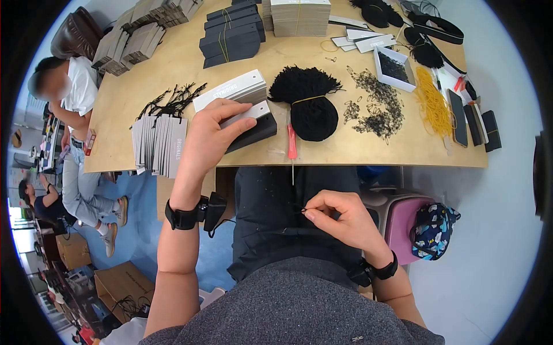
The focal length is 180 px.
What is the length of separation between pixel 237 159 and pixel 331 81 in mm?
246

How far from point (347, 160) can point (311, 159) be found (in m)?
0.066

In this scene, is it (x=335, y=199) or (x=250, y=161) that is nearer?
(x=335, y=199)

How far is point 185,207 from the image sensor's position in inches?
8.65

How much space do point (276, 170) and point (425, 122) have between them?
434 millimetres

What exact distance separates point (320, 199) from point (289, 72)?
23.9 centimetres

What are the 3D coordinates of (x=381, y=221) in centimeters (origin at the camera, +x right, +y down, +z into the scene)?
(40.3, 17.4, 58.5)

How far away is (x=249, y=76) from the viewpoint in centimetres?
26.2

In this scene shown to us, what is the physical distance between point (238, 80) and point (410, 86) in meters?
0.368

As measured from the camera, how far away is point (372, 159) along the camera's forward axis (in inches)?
11.72

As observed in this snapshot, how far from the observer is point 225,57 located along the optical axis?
1.046 ft

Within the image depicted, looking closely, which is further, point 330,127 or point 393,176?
point 393,176

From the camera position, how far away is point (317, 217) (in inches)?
9.52

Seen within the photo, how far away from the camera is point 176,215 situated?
8.60 inches

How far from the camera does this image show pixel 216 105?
0.235 m

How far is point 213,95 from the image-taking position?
0.265m

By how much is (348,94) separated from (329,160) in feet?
0.482

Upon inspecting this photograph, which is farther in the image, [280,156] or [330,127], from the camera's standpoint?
[280,156]

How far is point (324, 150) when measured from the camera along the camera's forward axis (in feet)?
1.009

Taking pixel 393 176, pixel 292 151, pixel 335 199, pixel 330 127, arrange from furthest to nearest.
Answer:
pixel 393 176
pixel 292 151
pixel 330 127
pixel 335 199

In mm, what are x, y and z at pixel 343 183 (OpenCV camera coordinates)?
(164, 17, 418)

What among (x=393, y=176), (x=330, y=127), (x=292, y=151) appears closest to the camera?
(x=330, y=127)

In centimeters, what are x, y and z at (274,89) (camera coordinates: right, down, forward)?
(-0.5, -16.9, 31.4)
